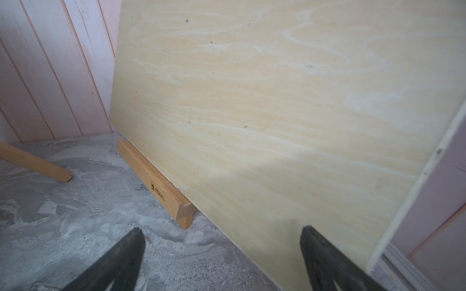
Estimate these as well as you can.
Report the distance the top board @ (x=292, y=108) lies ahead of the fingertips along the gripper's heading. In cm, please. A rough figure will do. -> approximately 5 cm
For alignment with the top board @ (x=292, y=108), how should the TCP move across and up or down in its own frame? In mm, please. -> 46 mm to the right, 58 mm up
